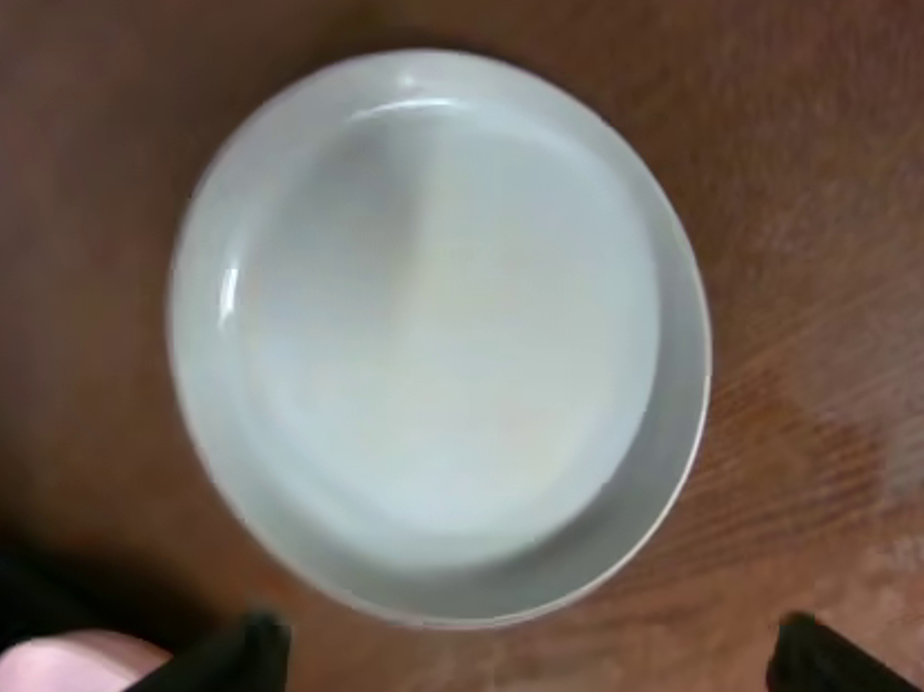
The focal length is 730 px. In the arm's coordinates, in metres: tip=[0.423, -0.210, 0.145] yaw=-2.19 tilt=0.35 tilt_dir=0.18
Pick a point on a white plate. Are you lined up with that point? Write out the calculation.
White plate: at (433, 230)
Going straight down, the gripper lands at: (642, 405)
Gap right in the image ≈ -0.071 m
Gap up in the image ≈ 0.057 m
Image right, in the arm's axes = (cos(yaw), sin(yaw)) = (cos(-2.19), sin(-2.19)) = (-0.580, -0.814)
Image up, in the arm's axes = (-sin(yaw), cos(yaw)) = (0.814, -0.580)
Move = gap right · image right + gap up · image up = -0.071 · (-0.580, -0.814) + 0.057 · (0.814, -0.580) = (0.088, 0.025) m
New position = tip + move = (0.423, -0.210) + (0.088, 0.025) = (0.511, -0.185) m
Length of the move = √(0.088² + 0.025²) = 0.091 m
Lined up (within 0.02 m)? 0.091 ≥ 0.02, so no
